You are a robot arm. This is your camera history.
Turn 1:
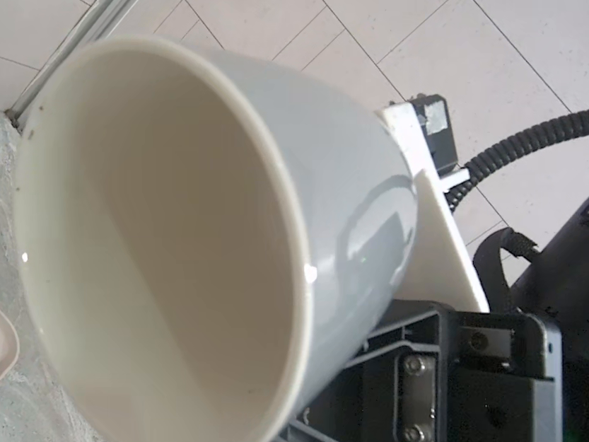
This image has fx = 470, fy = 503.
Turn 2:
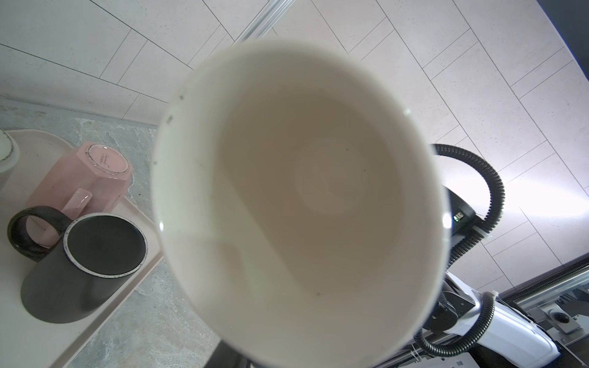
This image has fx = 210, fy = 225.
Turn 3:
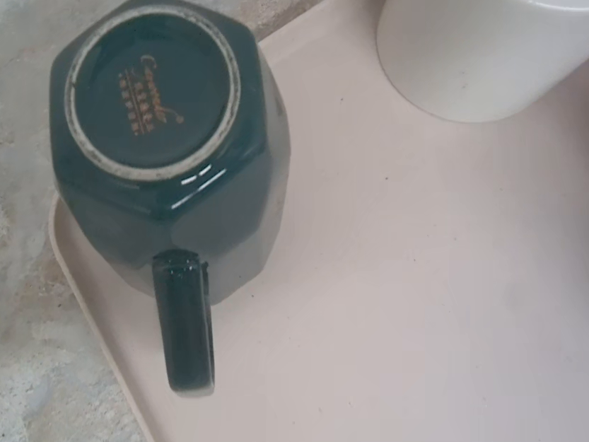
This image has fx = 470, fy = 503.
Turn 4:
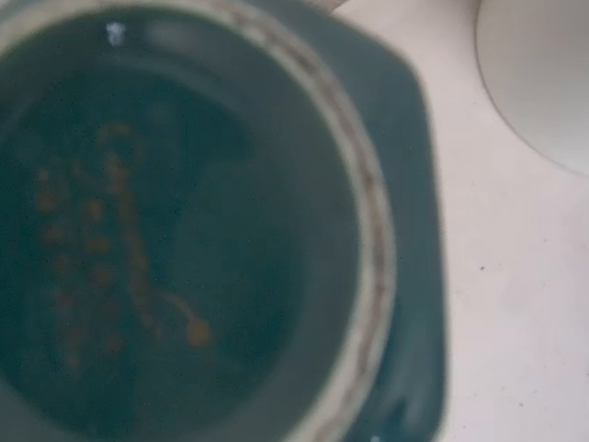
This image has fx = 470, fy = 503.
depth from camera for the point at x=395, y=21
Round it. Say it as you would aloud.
seven inches
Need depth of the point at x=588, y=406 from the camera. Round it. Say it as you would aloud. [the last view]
six inches
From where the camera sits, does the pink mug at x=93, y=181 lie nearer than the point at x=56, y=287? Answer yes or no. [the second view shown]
no
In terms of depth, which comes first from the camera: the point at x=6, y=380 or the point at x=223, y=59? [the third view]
the point at x=223, y=59
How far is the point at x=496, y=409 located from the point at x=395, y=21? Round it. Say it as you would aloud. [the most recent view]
five inches
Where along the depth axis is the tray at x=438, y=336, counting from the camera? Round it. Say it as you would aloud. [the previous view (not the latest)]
nine inches
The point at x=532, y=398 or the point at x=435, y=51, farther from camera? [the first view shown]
the point at x=435, y=51
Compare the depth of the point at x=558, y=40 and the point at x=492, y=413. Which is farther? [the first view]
the point at x=558, y=40
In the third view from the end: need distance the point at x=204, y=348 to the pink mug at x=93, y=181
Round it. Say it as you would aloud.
twelve inches
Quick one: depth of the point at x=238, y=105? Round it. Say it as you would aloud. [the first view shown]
three inches
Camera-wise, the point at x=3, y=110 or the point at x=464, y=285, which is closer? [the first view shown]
the point at x=464, y=285
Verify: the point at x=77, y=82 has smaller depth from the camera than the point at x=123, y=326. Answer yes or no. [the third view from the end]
no
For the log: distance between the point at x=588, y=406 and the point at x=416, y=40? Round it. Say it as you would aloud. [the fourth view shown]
four inches
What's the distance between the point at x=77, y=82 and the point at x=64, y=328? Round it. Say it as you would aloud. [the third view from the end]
sixteen inches
